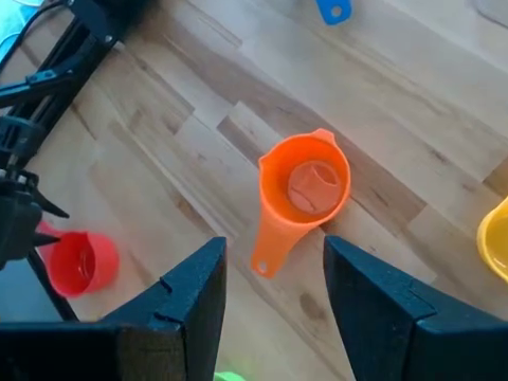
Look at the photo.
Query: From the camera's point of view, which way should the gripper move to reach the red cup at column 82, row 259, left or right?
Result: left
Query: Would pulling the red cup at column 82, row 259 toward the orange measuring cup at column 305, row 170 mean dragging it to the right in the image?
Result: yes
